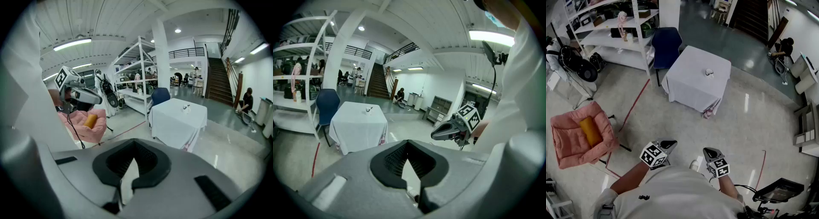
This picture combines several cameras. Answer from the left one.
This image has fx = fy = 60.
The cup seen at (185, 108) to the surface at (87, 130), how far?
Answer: About 4.3 feet, straight-line.
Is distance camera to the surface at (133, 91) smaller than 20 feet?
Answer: Yes
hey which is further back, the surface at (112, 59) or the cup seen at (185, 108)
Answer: That would be the surface at (112, 59).
